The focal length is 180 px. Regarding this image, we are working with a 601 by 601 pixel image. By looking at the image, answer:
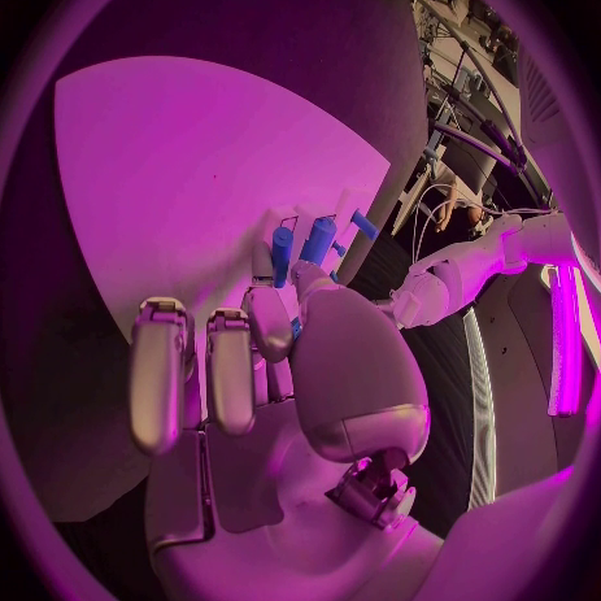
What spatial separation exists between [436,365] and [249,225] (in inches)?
75.06

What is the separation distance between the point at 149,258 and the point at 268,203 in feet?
0.271

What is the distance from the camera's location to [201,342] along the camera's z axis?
0.145 m

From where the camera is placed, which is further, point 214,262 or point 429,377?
point 429,377

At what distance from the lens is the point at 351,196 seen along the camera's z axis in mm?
212

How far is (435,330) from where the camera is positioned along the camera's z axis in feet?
5.276

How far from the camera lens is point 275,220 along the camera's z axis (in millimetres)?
123

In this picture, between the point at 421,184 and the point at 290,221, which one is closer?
the point at 290,221

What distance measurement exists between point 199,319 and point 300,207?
11.5 centimetres

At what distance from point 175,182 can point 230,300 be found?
10.0 cm

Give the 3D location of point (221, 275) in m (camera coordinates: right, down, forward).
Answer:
(-0.060, -0.015, 0.123)

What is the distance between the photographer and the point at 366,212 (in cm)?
31.1

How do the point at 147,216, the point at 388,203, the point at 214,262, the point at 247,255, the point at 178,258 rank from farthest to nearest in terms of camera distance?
the point at 388,203
the point at 247,255
the point at 214,262
the point at 178,258
the point at 147,216

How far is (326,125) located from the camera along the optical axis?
10.8cm

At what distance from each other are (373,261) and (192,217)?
200.9 centimetres

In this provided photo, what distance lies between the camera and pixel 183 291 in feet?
0.325

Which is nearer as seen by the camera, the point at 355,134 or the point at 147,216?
the point at 147,216

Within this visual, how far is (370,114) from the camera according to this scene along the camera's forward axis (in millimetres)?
136

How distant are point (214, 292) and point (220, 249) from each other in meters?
0.033

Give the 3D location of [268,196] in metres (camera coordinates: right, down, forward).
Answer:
(-0.022, -0.059, 0.113)

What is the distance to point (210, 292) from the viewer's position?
12.3 cm

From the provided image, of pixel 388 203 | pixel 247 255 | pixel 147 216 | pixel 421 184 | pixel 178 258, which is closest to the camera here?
pixel 147 216

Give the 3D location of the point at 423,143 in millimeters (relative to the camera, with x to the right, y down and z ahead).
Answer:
(403, -404, 394)
